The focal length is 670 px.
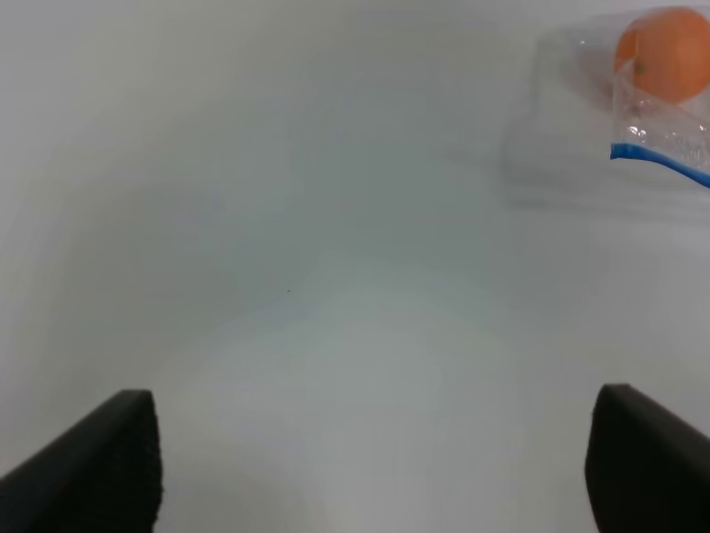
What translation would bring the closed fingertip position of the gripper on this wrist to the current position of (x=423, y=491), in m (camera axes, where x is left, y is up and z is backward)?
(-0.033, -0.100, -0.276)

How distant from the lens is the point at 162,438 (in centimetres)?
40.7

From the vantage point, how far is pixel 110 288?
0.44 m

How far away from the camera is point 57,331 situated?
1.408 ft

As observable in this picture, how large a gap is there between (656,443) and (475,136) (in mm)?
410

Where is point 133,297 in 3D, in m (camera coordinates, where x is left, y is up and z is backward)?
(0.147, -0.017, -0.439)

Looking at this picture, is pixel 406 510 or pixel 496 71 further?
pixel 496 71

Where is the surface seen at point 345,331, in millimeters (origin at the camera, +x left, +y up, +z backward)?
(10, -39, -437)

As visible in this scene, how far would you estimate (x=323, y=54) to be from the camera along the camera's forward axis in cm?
50.7

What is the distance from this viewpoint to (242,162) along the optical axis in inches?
18.65

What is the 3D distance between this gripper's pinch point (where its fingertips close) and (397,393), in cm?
30.4

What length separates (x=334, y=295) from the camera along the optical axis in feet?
1.46

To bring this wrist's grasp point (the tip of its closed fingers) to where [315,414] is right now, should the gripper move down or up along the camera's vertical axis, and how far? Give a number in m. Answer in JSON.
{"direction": "down", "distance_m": 0.059}

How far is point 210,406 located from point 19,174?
210 mm

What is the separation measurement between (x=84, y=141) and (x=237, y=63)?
12.3 cm

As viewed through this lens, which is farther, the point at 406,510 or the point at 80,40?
the point at 80,40

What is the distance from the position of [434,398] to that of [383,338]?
5.0cm

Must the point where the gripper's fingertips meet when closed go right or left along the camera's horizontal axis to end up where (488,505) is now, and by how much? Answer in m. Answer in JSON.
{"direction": "right", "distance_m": 0.072}

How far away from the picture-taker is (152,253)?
44.9cm

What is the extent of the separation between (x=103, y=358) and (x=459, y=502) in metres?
0.23

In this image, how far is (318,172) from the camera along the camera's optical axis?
0.47 m

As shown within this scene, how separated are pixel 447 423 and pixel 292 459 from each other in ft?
0.32

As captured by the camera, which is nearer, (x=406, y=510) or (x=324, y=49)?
(x=406, y=510)

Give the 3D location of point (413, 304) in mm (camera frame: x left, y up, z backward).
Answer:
(-35, -22, -445)

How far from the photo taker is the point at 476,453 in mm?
411
